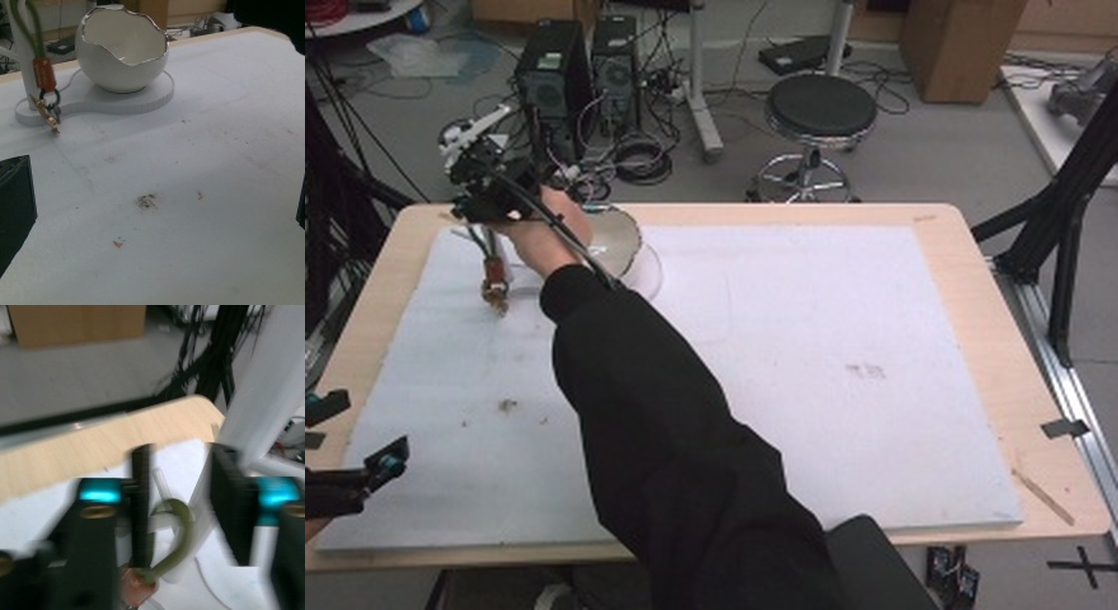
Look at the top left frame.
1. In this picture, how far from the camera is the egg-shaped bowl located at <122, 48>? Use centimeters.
about 44.3 cm
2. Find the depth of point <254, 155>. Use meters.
about 0.342 m
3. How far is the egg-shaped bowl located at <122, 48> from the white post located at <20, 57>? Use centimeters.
about 17.3 cm
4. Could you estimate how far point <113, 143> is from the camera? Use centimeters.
about 34.1 cm
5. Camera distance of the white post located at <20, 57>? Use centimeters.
about 32.0 cm
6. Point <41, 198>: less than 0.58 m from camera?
yes
